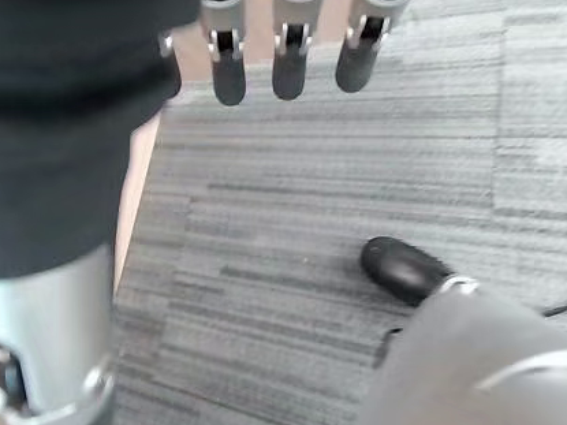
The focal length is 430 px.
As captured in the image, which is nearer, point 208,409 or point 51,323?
point 51,323

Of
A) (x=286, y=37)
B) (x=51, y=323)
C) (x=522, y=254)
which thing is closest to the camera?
(x=51, y=323)

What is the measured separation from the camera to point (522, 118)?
59.7cm

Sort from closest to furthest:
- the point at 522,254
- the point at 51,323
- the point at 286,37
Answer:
the point at 51,323, the point at 286,37, the point at 522,254

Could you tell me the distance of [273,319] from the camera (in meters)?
0.602

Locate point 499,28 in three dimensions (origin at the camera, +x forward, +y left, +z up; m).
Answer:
(0.636, -0.281, 0.245)

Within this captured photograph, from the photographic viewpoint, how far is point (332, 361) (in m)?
0.565

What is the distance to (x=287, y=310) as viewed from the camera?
59.9 centimetres

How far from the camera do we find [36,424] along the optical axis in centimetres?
8.1

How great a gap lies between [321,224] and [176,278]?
0.235m

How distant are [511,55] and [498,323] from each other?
49.7cm

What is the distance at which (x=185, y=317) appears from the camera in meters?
0.633

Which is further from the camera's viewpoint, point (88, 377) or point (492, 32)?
point (492, 32)

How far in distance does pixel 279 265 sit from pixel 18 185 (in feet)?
1.861

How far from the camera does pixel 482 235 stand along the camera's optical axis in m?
0.566

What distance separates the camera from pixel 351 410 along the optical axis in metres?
0.540

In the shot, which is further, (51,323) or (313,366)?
(313,366)

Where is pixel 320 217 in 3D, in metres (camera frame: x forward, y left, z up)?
(0.621, -0.049, -0.008)

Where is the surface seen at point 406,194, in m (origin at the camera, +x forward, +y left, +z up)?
(0.602, -0.156, 0.023)

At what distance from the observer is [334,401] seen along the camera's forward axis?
549 mm

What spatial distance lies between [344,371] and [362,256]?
5.63 inches

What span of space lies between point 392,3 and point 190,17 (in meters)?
0.089

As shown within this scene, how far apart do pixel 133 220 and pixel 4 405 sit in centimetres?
66.0
